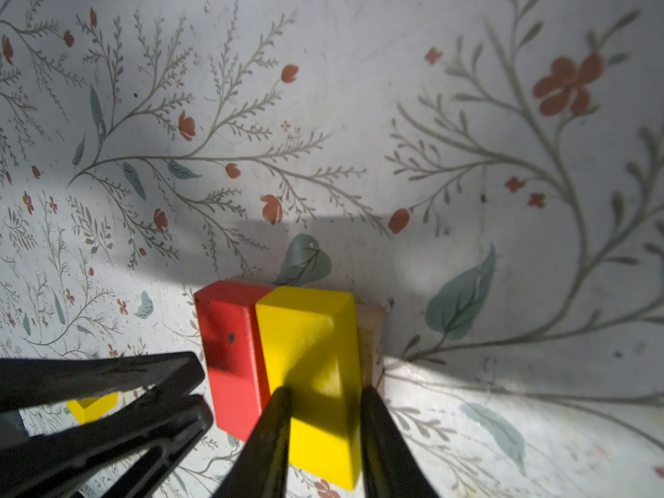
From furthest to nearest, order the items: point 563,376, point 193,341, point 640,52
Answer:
point 193,341 > point 563,376 > point 640,52

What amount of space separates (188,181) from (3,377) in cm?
8.9

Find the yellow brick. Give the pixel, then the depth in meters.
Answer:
[309, 340], 0.086 meters

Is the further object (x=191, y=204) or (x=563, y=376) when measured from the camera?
(x=191, y=204)

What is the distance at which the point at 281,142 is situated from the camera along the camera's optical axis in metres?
0.10

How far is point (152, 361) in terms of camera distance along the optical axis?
101 millimetres

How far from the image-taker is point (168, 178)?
0.457 ft

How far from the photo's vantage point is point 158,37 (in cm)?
11.9

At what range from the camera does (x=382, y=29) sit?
81 mm

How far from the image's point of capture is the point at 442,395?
0.337 ft

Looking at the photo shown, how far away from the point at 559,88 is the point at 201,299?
0.404 ft

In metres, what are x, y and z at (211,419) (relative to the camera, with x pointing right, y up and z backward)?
(-0.042, -0.055, -0.097)

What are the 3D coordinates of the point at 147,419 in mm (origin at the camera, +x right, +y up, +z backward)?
(-54, -47, -82)

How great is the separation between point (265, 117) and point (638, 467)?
15.5cm

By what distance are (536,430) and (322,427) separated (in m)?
0.07

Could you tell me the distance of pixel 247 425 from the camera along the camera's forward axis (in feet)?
0.36

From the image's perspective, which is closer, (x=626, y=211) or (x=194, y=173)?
(x=626, y=211)

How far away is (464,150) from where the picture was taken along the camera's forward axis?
0.262 feet
